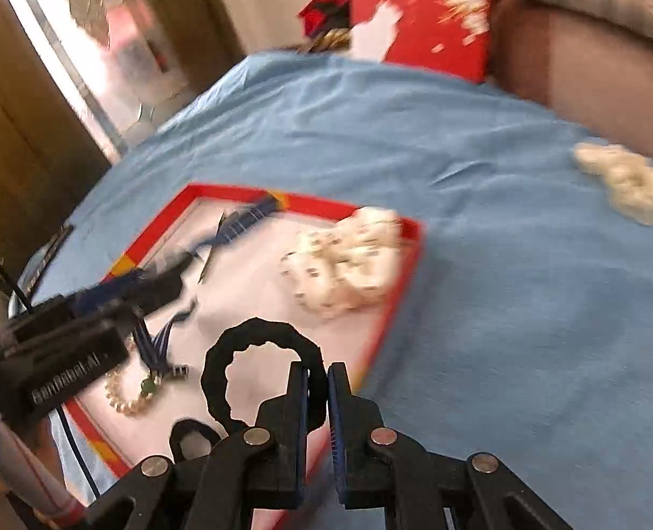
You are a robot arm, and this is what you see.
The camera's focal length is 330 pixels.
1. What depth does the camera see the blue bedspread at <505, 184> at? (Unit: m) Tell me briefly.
Close to 0.28 m.
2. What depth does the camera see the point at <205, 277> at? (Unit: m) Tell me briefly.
Close to 0.28 m.
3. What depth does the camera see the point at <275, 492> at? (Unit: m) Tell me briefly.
Close to 0.06 m.
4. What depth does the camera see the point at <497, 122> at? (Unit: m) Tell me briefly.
Close to 0.35 m.
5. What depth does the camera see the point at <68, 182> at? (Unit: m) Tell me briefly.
Close to 0.68 m.
